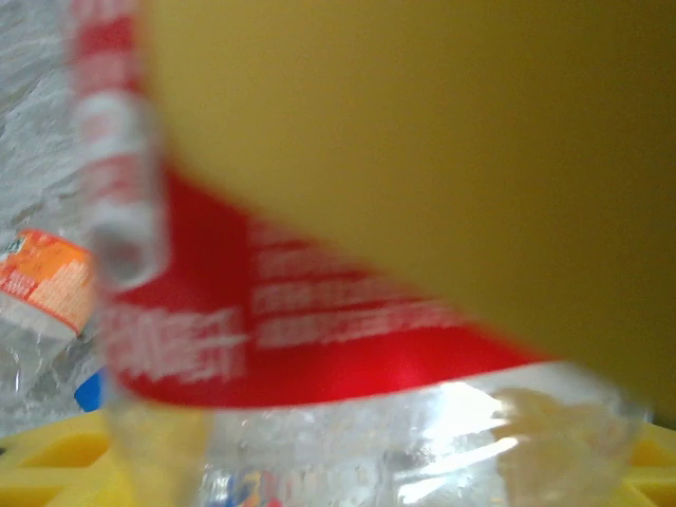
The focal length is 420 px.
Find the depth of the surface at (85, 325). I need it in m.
0.271 metres.
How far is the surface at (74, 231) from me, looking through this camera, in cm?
29.3 centimetres.
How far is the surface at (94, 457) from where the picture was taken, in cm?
7.2 centimetres.
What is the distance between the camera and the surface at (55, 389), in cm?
25.3 centimetres.
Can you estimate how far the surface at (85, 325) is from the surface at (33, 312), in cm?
5.4 centimetres.
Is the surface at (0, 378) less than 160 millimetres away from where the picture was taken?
No.
